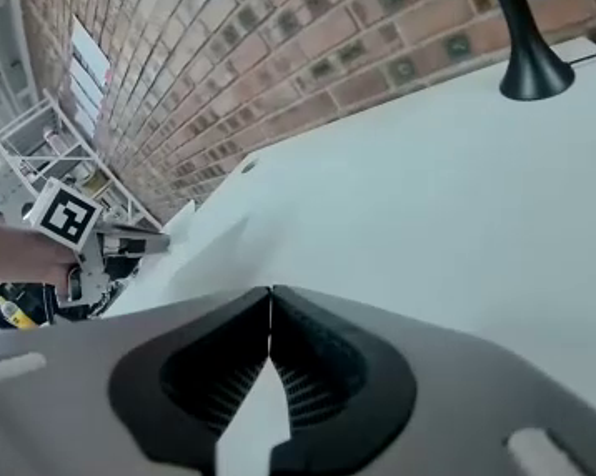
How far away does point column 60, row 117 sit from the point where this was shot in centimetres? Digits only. 147.6
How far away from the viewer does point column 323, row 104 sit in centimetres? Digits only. 48.4
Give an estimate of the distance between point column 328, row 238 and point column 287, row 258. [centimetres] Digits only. 5.3
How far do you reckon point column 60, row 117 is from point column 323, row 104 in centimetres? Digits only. 247.3
